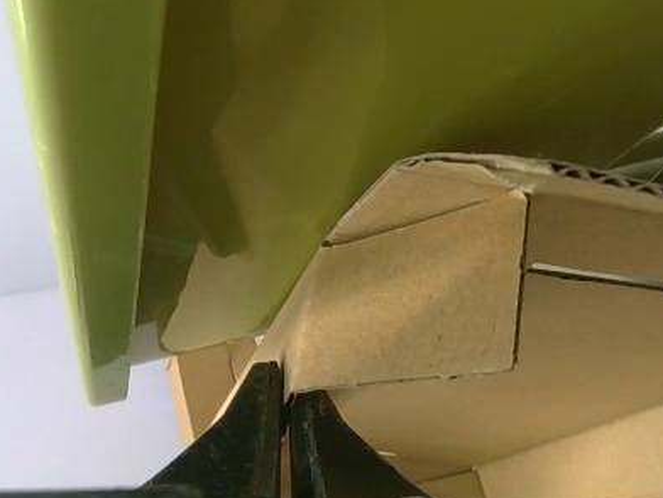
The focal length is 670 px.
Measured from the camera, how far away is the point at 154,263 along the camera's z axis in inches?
5.23

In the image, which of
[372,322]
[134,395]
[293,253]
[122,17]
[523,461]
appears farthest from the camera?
[134,395]

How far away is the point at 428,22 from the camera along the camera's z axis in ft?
0.314

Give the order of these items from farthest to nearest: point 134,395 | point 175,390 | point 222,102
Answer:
point 134,395 > point 175,390 > point 222,102

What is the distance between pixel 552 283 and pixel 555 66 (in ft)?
0.129

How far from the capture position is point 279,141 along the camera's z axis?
0.358 ft

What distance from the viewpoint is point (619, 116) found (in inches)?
5.67

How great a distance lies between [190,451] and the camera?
92 millimetres

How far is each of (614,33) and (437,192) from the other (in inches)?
1.54

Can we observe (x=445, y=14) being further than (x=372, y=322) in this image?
No

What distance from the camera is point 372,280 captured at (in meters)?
0.119

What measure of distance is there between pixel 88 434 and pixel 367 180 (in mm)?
791

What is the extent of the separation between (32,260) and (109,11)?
2.830 ft

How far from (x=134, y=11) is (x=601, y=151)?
12.3cm

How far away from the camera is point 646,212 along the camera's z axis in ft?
0.372

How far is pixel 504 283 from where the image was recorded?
0.110 meters

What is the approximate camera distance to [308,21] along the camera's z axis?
0.087m

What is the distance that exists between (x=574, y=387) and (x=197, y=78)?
5.78 inches

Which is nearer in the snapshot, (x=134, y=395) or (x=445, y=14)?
(x=445, y=14)

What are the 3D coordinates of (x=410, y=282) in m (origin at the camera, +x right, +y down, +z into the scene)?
(0.013, 0.006, 0.116)

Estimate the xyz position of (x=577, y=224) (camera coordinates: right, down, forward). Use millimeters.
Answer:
(41, -4, 114)

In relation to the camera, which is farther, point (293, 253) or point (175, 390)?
point (175, 390)

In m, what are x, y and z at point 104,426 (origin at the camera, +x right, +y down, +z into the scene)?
(-0.292, 0.227, 0.823)
